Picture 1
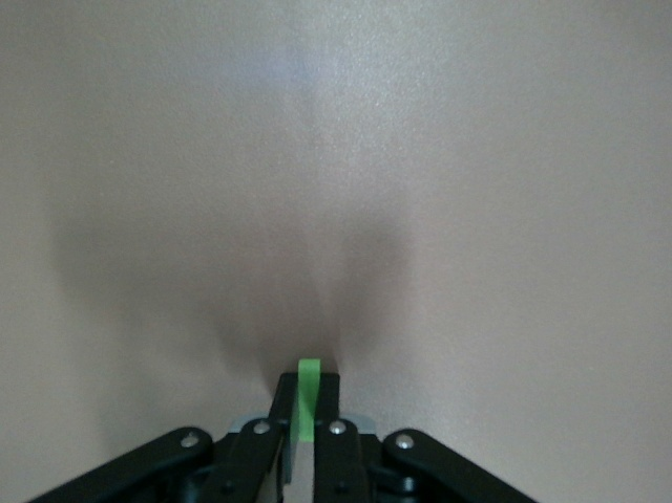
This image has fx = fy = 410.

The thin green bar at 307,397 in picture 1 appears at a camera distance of 15.1 centimeters.
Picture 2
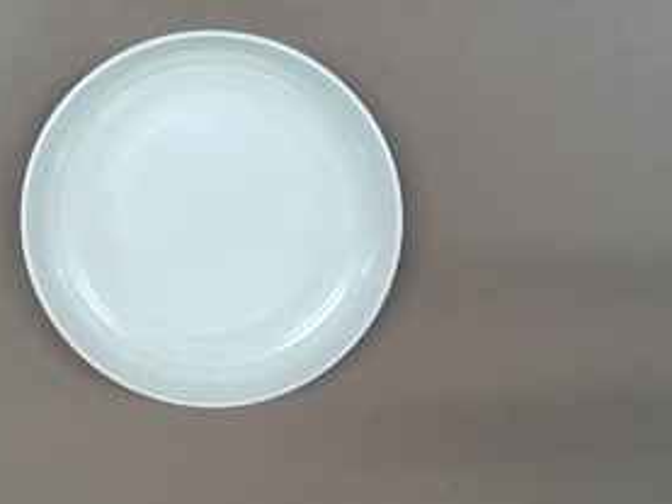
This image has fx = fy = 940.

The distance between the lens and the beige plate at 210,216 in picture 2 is 50.5 centimeters.
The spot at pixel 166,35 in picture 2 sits 48.9 centimeters from the camera.
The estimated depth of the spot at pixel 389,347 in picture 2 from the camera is 53.2 centimeters.
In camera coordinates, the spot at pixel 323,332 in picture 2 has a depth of 51.3 centimeters.
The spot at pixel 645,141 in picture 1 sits 15.1 centimeters from the camera.
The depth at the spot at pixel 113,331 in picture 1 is 15.3 centimeters.
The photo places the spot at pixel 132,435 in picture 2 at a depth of 52.8 centimeters.
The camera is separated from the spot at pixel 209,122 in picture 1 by 14.4 centimeters.
